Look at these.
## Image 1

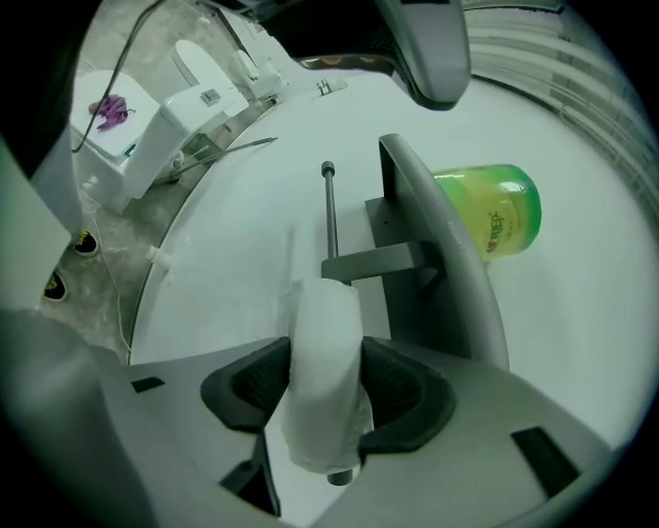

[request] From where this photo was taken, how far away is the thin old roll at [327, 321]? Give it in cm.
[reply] 9.0 cm
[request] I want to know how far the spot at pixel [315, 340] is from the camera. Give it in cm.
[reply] 8.4 cm
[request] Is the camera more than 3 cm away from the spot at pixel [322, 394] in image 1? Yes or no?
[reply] yes
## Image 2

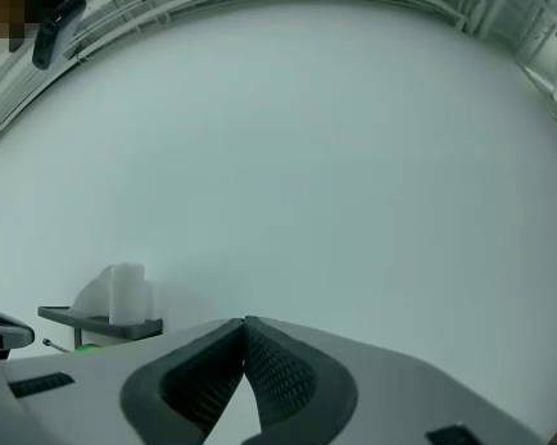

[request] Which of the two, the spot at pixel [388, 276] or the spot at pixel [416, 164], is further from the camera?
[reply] the spot at pixel [416, 164]
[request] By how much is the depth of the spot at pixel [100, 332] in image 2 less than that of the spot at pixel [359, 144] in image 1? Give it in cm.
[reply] 12.7 cm
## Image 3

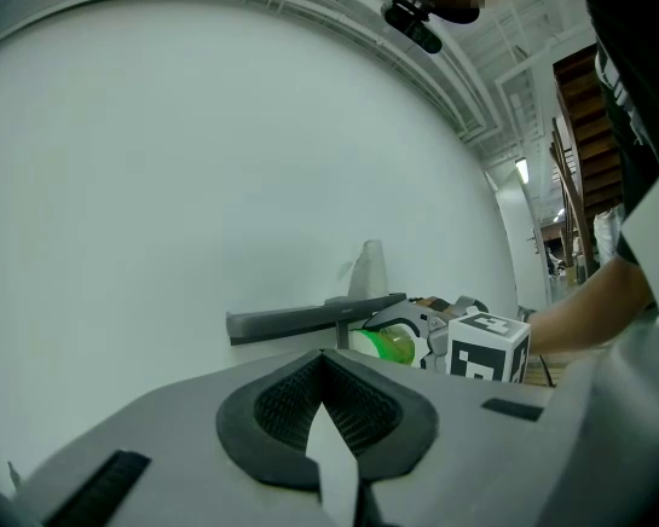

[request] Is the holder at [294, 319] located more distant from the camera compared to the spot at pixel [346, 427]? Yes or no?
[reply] yes
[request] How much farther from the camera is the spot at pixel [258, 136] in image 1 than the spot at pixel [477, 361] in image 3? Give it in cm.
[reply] 64.3 cm
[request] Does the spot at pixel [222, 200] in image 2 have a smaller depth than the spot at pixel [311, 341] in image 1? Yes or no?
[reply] no
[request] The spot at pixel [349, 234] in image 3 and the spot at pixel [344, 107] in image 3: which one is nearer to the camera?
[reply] the spot at pixel [349, 234] in image 3
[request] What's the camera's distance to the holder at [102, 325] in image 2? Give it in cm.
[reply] 20.2 cm
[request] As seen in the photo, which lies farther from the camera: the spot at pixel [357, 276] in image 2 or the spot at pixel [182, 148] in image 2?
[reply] the spot at pixel [182, 148] in image 2
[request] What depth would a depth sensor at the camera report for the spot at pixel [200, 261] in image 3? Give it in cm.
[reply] 22.8 cm
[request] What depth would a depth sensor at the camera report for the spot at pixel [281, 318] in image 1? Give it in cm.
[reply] 19.4 cm
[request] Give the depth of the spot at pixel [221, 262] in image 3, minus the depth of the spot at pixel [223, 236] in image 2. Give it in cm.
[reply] -10.1 cm
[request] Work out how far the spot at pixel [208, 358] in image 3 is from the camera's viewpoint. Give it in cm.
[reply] 21.2 cm
